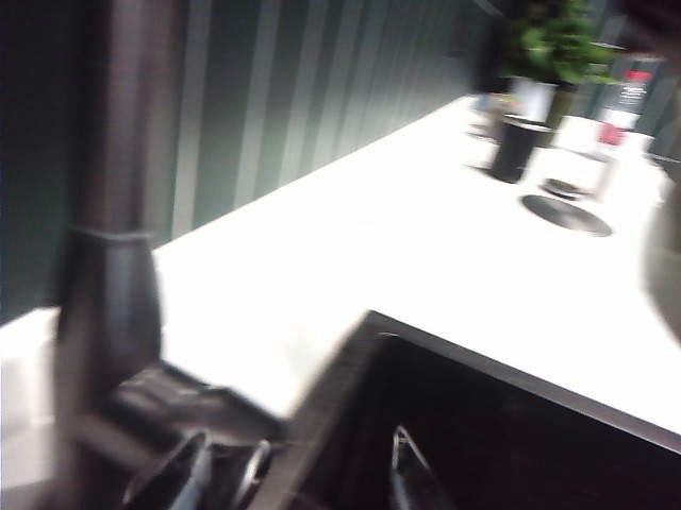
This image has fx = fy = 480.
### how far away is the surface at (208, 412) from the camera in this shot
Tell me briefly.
Estimated at 16.9 cm.

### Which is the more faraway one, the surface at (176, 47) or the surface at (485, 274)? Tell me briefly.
Looks like the surface at (485, 274).

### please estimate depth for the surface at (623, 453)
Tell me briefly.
Estimated at 35.6 cm.

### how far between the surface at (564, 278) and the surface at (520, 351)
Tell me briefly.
Just about 20.0 cm.

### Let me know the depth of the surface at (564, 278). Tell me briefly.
57.3 cm from the camera.

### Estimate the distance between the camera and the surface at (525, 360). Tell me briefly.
Roughly 40.3 cm.

